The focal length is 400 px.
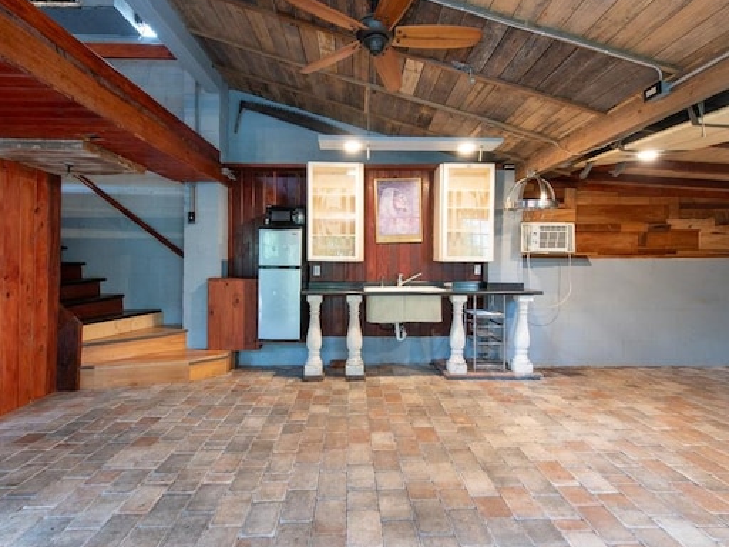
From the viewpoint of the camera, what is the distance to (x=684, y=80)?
2.33 meters

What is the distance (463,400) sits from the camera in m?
3.63

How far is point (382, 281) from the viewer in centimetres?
488

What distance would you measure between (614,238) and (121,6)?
6.39 meters

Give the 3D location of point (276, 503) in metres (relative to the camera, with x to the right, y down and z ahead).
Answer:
(-0.45, 1.19, 2.09)

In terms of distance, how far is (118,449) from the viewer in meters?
2.66

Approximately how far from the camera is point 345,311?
16.0ft

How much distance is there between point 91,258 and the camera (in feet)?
16.3

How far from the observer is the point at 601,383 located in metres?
4.16

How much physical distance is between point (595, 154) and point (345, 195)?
8.37 ft

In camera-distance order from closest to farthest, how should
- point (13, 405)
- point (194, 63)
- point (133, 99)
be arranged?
point (133, 99), point (13, 405), point (194, 63)

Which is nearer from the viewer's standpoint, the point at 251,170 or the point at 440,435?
the point at 440,435

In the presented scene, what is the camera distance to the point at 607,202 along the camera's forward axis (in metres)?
4.91

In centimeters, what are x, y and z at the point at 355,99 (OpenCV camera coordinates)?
(-10, -181, 408)

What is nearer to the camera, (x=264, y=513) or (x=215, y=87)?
(x=264, y=513)

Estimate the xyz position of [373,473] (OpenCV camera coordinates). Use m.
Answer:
(0.06, 1.18, 2.39)

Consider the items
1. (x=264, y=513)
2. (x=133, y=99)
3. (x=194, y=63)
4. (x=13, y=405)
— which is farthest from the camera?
(x=194, y=63)

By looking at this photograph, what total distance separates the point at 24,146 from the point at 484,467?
383 centimetres

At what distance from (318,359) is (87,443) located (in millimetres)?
2102

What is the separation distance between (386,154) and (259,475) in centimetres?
379

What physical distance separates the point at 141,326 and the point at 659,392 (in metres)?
5.55

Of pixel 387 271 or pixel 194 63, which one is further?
pixel 387 271

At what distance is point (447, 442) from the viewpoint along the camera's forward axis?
2.80 meters
